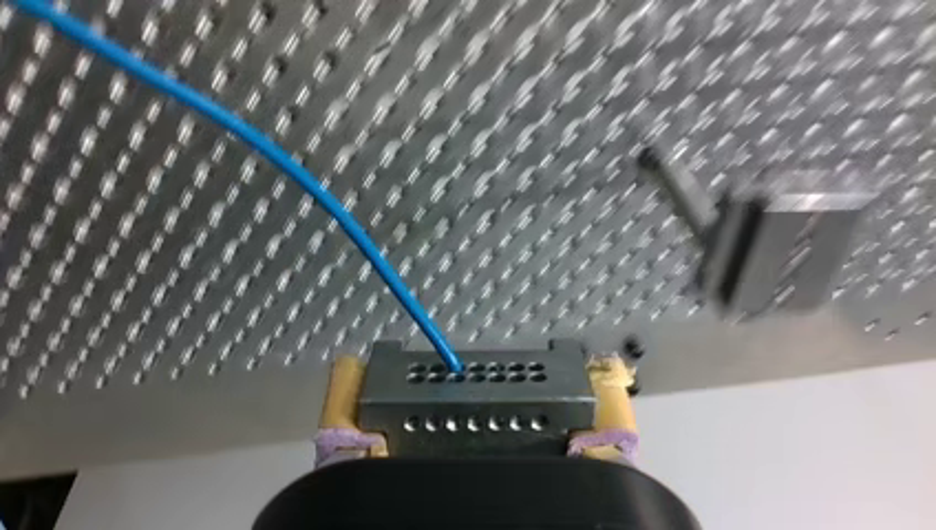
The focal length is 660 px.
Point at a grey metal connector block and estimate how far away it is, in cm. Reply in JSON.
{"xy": [775, 232], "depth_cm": 18.7}
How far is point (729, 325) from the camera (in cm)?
37.3
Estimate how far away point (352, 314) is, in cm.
34.1
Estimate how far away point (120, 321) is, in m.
0.329
